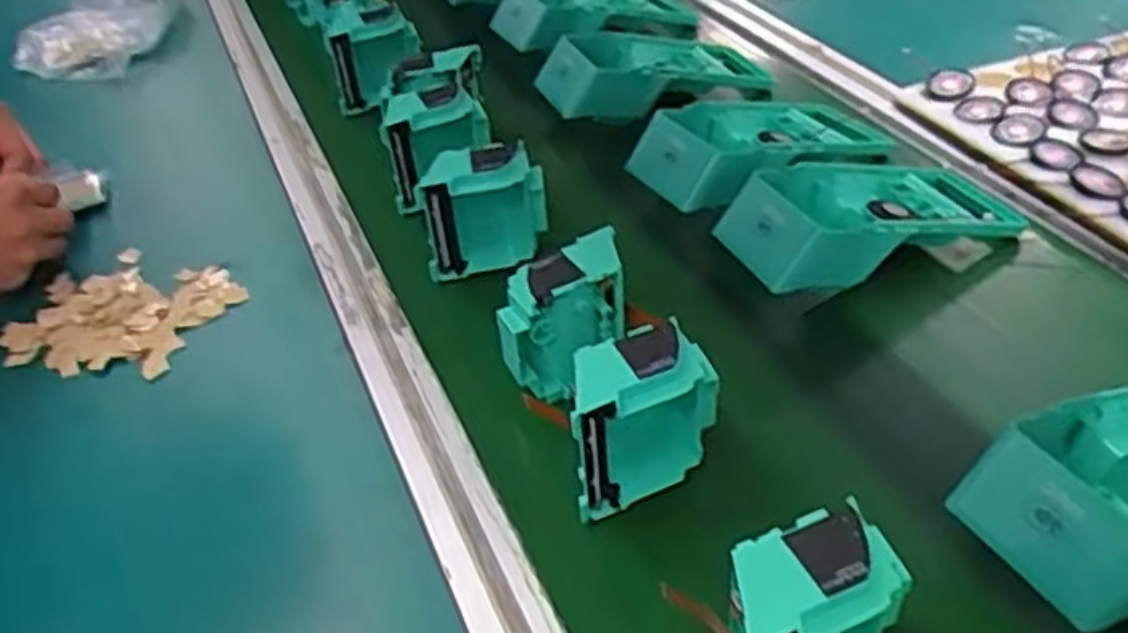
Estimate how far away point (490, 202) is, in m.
0.589
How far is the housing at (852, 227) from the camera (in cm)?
59.7
